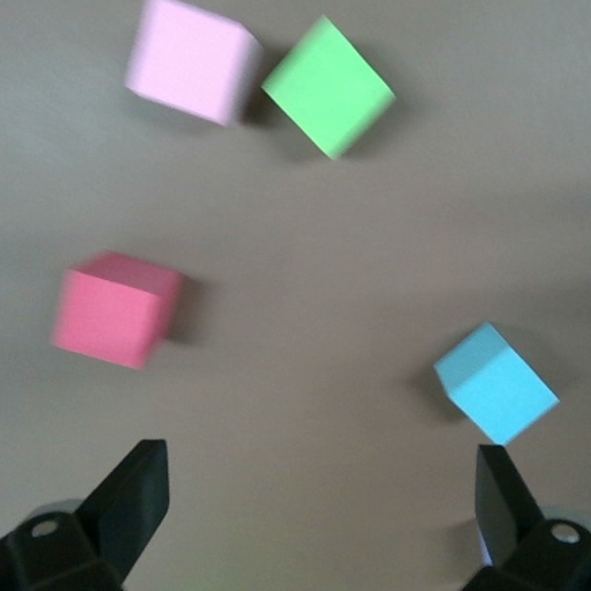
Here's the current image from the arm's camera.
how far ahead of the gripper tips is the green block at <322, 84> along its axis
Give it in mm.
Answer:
183 mm in the pointing direction.
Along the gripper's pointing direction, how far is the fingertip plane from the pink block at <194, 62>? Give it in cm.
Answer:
Something like 17.8 cm.
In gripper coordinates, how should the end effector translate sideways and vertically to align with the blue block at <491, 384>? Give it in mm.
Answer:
To center the blue block at <491, 384> on the tool axis, the gripper moves 112 mm right and 42 mm down.
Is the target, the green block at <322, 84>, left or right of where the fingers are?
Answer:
Left for the green block at <322, 84>.
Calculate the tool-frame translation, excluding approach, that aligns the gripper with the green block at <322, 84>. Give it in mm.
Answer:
Move the gripper 11 mm left and 166 mm up.
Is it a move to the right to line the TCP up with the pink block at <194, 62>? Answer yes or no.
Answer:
No
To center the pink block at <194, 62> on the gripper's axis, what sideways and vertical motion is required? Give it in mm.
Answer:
The sideways and vertical offset from the gripper's axis to the pink block at <194, 62> is 91 mm left and 178 mm up.
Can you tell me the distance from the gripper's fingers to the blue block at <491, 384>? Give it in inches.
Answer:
That's about 10.0 in.
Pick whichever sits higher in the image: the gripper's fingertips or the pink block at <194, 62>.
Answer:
The pink block at <194, 62> is higher in the image.
